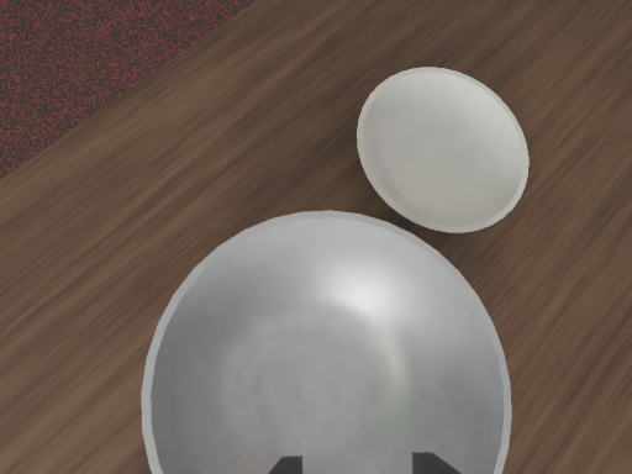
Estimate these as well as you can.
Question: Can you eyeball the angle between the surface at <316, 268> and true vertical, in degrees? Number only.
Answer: 38

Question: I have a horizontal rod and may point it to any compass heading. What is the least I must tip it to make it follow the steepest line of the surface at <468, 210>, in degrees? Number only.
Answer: 40

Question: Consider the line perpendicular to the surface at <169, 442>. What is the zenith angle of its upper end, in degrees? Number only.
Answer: 71

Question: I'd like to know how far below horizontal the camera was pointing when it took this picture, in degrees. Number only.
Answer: 70

